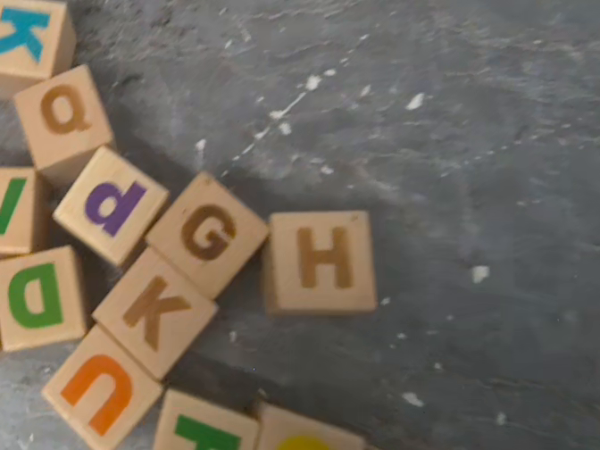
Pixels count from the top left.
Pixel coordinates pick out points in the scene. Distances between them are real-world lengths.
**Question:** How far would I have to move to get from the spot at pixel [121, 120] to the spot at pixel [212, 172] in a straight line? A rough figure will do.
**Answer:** 4 cm

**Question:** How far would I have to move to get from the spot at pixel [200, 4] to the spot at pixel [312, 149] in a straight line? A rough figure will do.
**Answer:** 7 cm

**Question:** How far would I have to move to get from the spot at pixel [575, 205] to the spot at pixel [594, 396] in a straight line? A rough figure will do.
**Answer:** 6 cm

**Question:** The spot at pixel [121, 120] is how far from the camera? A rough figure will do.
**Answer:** 24 cm

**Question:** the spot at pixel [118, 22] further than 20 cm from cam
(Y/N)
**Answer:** Y

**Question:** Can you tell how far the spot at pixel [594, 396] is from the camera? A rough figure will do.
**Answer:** 25 cm

